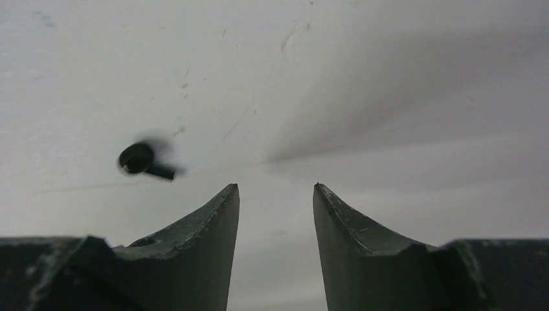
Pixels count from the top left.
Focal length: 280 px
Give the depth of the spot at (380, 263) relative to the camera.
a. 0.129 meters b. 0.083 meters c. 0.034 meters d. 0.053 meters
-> d
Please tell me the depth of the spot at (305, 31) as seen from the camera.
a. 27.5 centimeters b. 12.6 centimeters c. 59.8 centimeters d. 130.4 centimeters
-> b
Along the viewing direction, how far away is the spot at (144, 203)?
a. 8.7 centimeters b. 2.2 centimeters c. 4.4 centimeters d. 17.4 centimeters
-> d
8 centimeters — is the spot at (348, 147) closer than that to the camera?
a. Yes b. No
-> b
